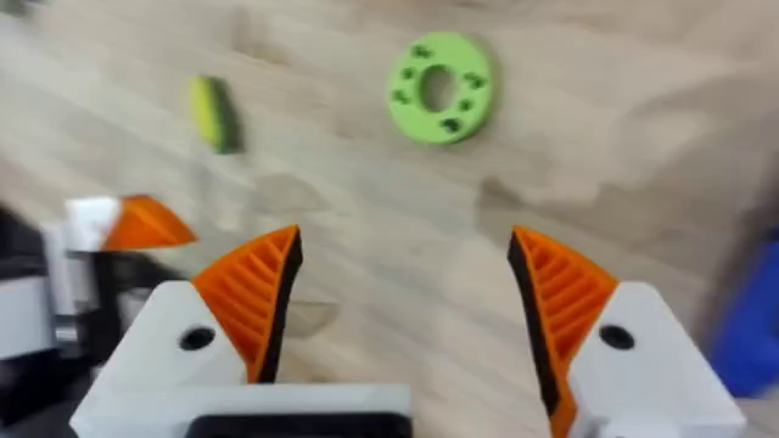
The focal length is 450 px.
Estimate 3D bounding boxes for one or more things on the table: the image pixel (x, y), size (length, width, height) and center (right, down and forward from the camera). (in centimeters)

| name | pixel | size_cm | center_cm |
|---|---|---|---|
| green ring | [472, 71] | [8.7, 8.4, 2.0] | [4.3, -10.7, 36.8] |
| yellow and green object | [213, 111] | [8.0, 3.3, 3.0] | [-18.3, -11.1, 47.6] |

